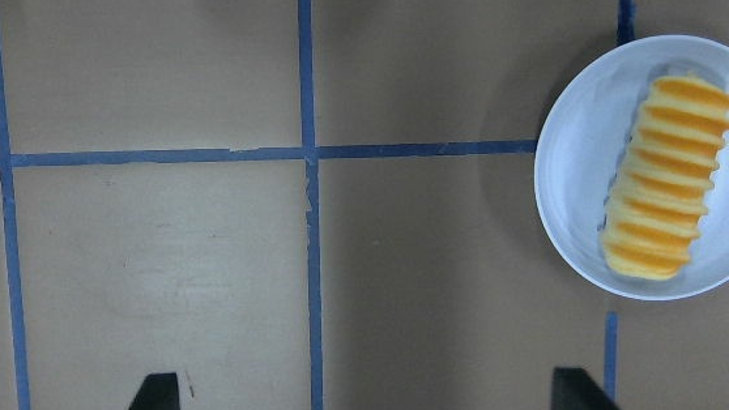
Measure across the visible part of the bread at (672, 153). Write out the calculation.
Actual span ≈ 15.3 cm
Endpoints: (636, 276), (695, 76)
Apparent span = sqrt((695 - 636)^2 + (276 - 76)^2) = 209 px
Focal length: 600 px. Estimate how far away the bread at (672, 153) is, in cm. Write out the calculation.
Distance from the camera = focal length * actual span / apparent span = 600 * 15.3 / 209 = 43.9 cm
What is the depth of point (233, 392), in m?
0.499
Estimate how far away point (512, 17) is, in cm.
46.5
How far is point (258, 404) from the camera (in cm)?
50.0
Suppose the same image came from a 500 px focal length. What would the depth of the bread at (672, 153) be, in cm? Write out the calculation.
Distance from the camera = focal length * actual span / apparent span = 500 * 15.3 / 209 = 36.6 cm
